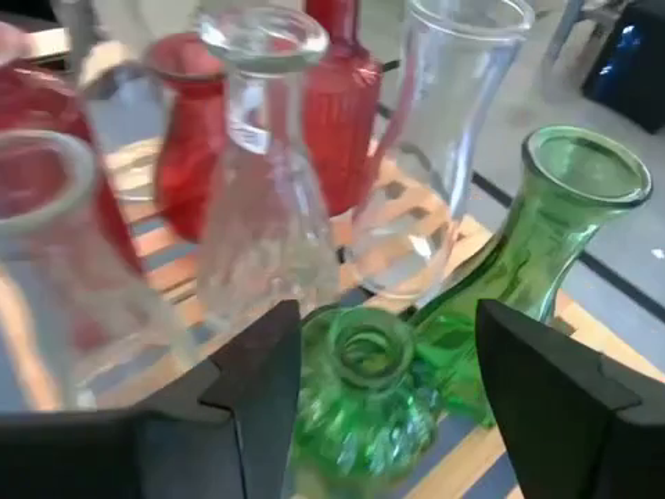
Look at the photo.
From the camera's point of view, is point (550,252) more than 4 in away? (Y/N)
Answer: Y
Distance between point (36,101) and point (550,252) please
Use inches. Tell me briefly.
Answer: approx 6.5 in
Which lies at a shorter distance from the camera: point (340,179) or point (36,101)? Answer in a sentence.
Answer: Point (36,101) is in front.
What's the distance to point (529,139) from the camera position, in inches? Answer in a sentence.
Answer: I'd estimate 5.1 in.
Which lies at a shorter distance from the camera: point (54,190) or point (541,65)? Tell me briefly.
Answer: Going with point (54,190).
